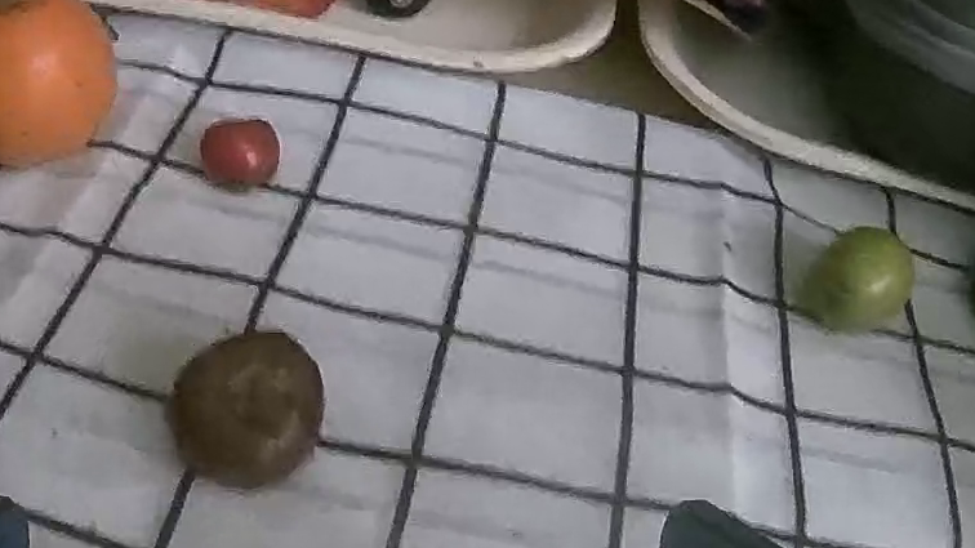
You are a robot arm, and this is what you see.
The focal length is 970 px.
<question>If the wrist turned the camera toward the small red fruit at (241, 152), would it be turning right or left? Format: JSON</question>
<answer>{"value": "left"}</answer>
<question>Assuming grippers parked at each side edge of the image and the closer one picks things up, will the left gripper pick up the small red fruit at (241, 152)? Format: JSON</question>
<answer>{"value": "yes"}</answer>
<question>Of left or right, which half of the picture contains the dark brown fruit at (248, 397)? Format: JSON</question>
<answer>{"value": "left"}</answer>
<question>Which way does the yellow-green fruit at (858, 286) travel if it's shoved outward, away from the photo's middle, right or left? Format: JSON</question>
<answer>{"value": "right"}</answer>
<question>Suppose a camera move to centre the yellow-green fruit at (858, 286) is too small. Which side of centre will the yellow-green fruit at (858, 286) still be on, right or left? Format: JSON</question>
<answer>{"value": "right"}</answer>
<question>If I pad the canvas so the dark brown fruit at (248, 397) ends up centred, which side needs no padding, left or right? Format: JSON</question>
<answer>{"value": "right"}</answer>
